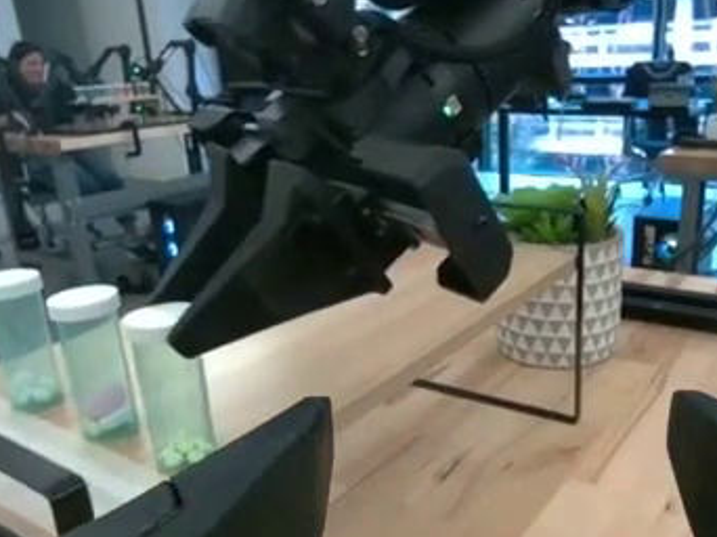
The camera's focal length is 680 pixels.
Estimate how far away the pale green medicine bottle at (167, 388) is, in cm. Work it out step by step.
True span ≈ 2.3 cm
Endpoints: (142, 394), (203, 380)
Span in pixels = √((203 − 142)² + (394 − 380)²) = 63 px
Distance from the camera = focal length × true span ÷ span in pixels = 680 × 2.3 ÷ 63 = 24.8 cm
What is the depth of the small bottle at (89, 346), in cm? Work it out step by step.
True span ≈ 6.5 cm
Endpoints: (81, 288), (103, 440)
Span in pixels = √((103 − 81)² + (440 − 288)²) = 154 px
Distance from the camera = focal length × true span ÷ span in pixels = 680 × 6.5 ÷ 154 = 28.7 cm
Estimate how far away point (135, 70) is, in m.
3.653
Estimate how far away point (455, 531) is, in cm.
45.0
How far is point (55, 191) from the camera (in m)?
3.190
